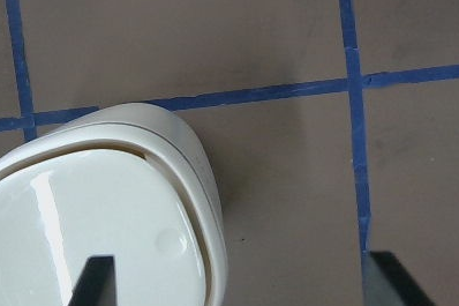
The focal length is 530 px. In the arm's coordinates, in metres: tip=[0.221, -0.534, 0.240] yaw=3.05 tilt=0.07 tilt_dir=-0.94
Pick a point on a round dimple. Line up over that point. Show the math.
Round dimple: pixel (171, 244)
Going straight down, the gripper lands at: (232, 148)
Error right in the image ≈ -0.032 m
Error up in the image ≈ -0.025 m
Image right, in the arm's axes = (cos(yaw), sin(yaw)) = (cos(3.05), sin(3.05)) = (-0.996, 0.091)
Image up, in the arm's axes = (-sin(yaw), cos(yaw)) = (-0.091, -0.996)
Move = error right · image right + error up · image up = -0.032 · (-0.996, 0.091) + (-0.025) · (-0.091, -0.996) = (0.034, 0.022) m
New position = tip + move = (0.221, -0.534) + (0.034, 0.022) = (0.255, -0.512) m
Length of the move = √(0.034² + 0.022²) = 0.040 m
Lined up to begin with (within 0.02 m)? 0.040 ≥ 0.02, so no
